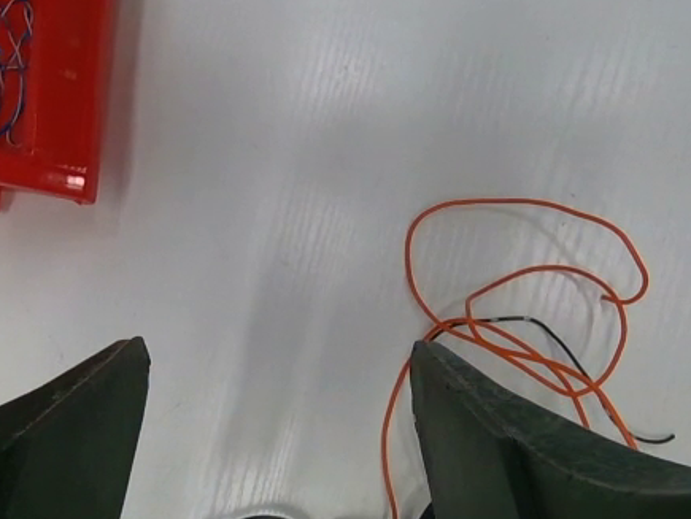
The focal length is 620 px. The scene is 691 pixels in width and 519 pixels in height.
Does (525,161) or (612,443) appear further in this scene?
(525,161)

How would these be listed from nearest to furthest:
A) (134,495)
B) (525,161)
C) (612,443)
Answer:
(612,443), (134,495), (525,161)

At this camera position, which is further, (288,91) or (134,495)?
(288,91)

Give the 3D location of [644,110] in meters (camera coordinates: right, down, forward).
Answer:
(0.120, -0.060, 0.261)

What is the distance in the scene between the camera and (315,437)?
9.48 inches

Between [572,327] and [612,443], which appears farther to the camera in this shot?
[572,327]

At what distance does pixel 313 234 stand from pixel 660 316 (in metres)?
0.139

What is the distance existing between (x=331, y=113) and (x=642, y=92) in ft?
0.416

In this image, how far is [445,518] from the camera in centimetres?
11.4

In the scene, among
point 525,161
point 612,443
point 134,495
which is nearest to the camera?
point 612,443

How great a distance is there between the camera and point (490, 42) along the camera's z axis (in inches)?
10.49

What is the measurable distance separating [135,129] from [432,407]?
19.3 centimetres

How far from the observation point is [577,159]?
25.8 centimetres

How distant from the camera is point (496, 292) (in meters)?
0.250

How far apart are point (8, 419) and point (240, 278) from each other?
162 millimetres

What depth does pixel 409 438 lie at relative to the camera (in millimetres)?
241

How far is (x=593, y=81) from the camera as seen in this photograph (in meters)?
0.263

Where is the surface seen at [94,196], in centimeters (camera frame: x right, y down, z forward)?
(-9.5, -2.4, 23.0)

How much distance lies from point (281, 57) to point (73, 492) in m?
0.210

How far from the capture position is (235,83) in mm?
264

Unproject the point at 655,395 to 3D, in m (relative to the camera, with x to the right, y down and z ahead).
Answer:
(0.118, 0.052, 0.243)

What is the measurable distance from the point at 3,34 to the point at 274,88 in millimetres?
118

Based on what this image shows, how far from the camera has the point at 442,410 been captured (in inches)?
4.57
